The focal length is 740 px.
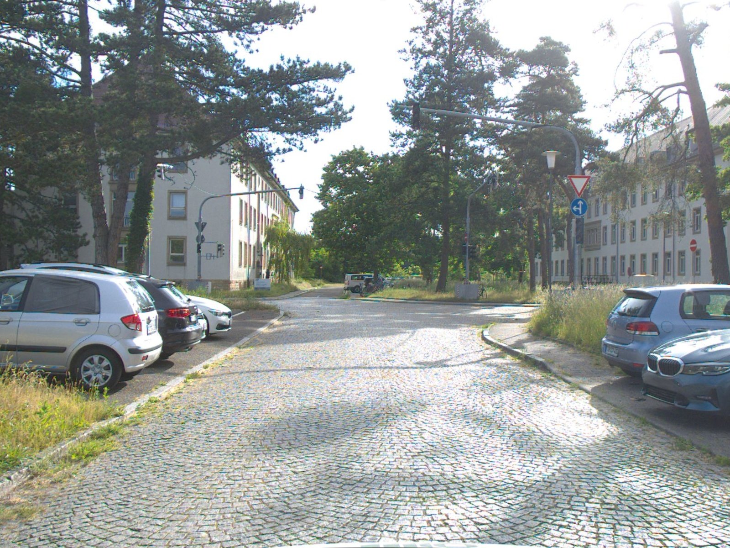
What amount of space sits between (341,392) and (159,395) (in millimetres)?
2491

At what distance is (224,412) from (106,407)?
130 cm

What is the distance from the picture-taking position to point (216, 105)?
1013 inches

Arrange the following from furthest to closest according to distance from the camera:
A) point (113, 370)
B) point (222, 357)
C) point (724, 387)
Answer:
point (222, 357)
point (113, 370)
point (724, 387)

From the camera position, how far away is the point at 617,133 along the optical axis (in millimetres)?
27742

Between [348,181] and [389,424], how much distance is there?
6031 centimetres

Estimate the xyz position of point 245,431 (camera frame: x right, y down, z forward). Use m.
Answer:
(-1.21, 1.52, 7.50)

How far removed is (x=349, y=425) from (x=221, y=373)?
5310 mm

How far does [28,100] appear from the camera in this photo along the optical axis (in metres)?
26.7

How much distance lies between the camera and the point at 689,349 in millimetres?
8342

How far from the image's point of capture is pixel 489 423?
8.03 m

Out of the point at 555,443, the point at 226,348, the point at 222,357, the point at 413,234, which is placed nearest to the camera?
the point at 555,443

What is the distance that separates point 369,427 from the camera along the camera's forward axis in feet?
25.2

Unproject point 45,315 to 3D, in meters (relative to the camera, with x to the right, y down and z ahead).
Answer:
(-4.13, 0.51, 9.62)

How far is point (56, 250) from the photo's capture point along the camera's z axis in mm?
52439

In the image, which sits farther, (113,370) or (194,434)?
(113,370)

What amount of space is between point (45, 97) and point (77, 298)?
816 inches

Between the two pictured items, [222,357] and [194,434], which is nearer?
[194,434]

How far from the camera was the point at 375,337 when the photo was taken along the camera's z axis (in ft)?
62.6

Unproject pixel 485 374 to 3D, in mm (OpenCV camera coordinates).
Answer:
(2011, 1593, 12290)

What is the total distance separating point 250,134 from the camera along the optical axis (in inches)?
1115

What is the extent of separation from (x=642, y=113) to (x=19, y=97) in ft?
75.5

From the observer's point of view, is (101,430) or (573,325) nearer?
(101,430)
